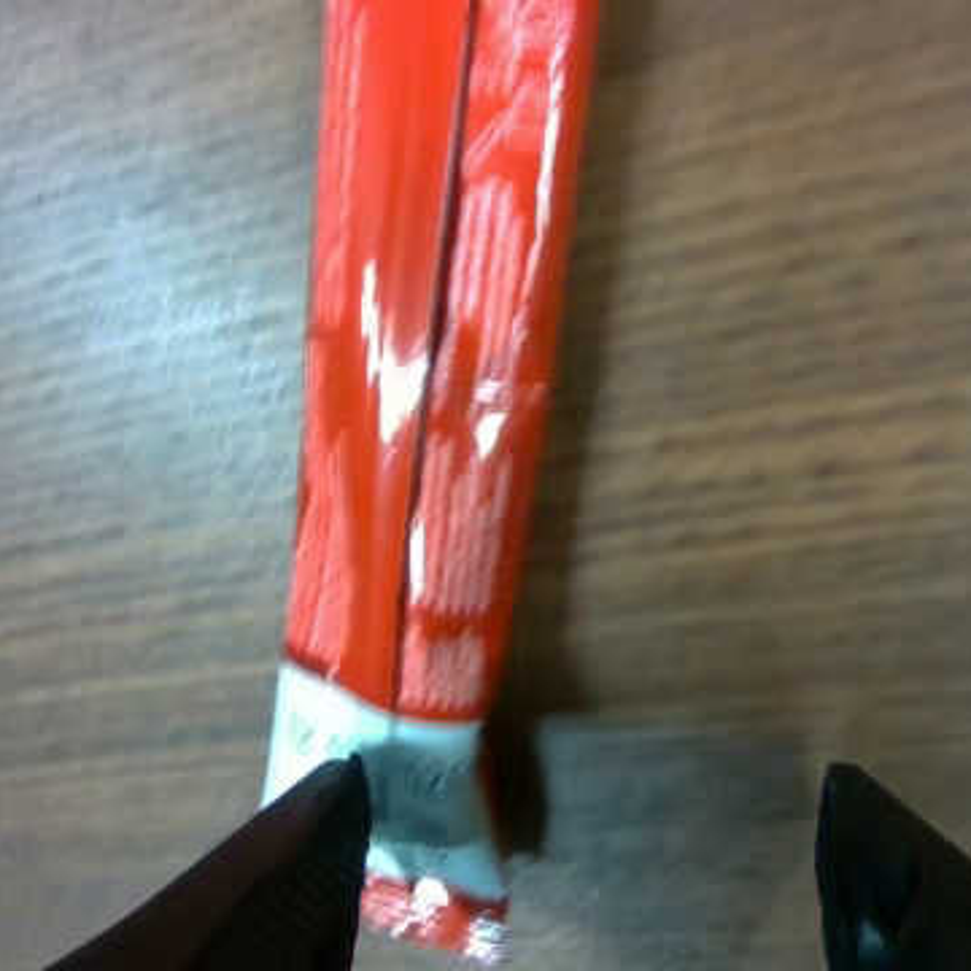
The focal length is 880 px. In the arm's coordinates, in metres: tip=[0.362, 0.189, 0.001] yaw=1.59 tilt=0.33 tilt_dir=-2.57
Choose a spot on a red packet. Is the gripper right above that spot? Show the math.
Red packet: pixel (457, 76)
Spot straight below the gripper: (605, 757)
Offset right in the image ≈ -0.013 m
Offset up in the image ≈ 0.074 m
Image right, in the arm's axes = (cos(yaw), sin(yaw)) = (cos(1.59), sin(1.59)) = (-0.019, 1.000)
Image up, in the arm's axes = (-sin(yaw), cos(yaw)) = (-1.000, -0.019)
Move = offset right × image right + offset up × image up = -0.013 × (-0.019, 1.000) + 0.074 × (-1.000, -0.019) = (-0.074, -0.014) m
Goal = tip + move = (0.362, 0.189) + (-0.074, -0.014) = (0.288, 0.175) m
Length of the move = √((-0.074)² + (-0.014)²) = 0.075 m
Lined up (within 0.02 m)? 0.075 ≥ 0.02, so no
